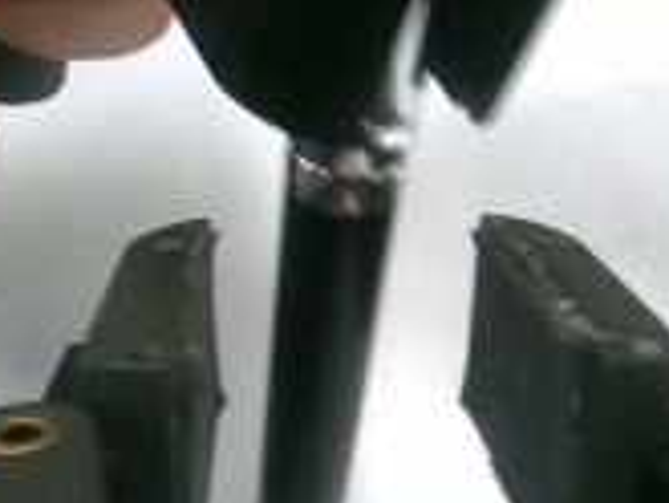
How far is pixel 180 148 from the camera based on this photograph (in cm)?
34.4

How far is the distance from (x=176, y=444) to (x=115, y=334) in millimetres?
13

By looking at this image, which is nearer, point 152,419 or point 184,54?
point 152,419

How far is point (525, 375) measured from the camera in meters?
0.094

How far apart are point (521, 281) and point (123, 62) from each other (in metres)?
0.344

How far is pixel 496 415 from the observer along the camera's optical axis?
0.338 feet

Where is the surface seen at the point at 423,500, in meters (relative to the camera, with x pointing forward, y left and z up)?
(0.206, -0.021, -0.059)

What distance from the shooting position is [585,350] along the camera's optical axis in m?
0.081

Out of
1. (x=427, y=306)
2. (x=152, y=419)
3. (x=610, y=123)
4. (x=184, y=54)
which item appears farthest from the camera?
(x=184, y=54)

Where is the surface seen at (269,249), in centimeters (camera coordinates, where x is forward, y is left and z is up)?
(28.7, 2.2, 0.0)

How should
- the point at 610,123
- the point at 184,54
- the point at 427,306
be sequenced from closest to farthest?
the point at 427,306, the point at 610,123, the point at 184,54

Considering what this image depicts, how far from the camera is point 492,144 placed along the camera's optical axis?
0.994 feet

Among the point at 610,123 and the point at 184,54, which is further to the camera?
the point at 184,54

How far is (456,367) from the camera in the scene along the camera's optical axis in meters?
0.234

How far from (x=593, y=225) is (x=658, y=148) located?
4.0cm

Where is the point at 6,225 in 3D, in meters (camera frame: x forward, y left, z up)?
(0.331, 0.126, 0.010)

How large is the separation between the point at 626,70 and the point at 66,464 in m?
0.288

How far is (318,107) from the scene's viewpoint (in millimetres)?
67

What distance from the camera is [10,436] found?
0.073 meters

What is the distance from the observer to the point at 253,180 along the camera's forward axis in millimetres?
319

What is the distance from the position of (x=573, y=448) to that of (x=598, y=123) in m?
0.233

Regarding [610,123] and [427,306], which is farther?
[610,123]

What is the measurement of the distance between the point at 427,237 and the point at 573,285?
183 mm
